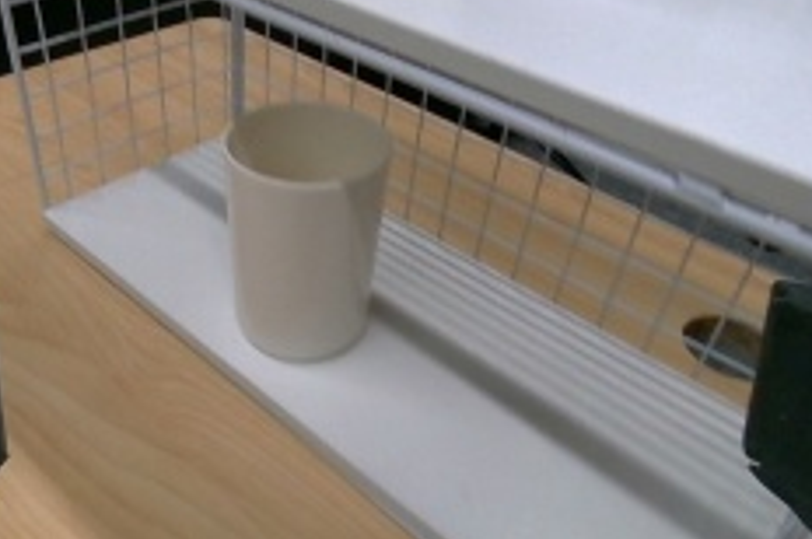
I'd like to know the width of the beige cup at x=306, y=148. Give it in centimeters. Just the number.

6.1

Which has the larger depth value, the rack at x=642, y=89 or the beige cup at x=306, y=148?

beige cup

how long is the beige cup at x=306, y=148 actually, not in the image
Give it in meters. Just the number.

0.116

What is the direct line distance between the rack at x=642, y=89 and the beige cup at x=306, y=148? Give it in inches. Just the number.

7.4

